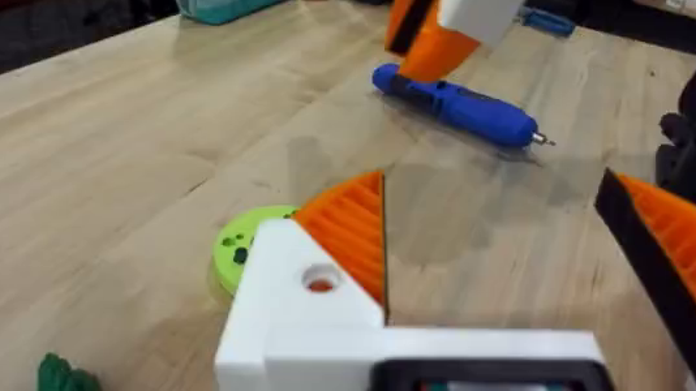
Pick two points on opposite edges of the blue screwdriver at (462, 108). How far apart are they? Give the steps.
Actual size ≈ 21.7 cm
Opposite edges: (373, 72), (545, 141)
Apparent size = sqrt((545 - 373)^2 + (141 - 72)^2) = 185 px
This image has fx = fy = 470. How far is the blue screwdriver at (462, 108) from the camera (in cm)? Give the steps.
Depth = focal length * actual size / apparent size = 470 * 21.7 / 185 = 55.1 cm
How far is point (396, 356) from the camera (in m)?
0.09
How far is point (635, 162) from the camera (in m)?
0.53
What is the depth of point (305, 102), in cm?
56.4
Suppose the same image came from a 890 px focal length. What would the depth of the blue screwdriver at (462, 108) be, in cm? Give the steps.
Depth = focal length * actual size / apparent size = 890 * 21.7 / 185 = 104.4 cm
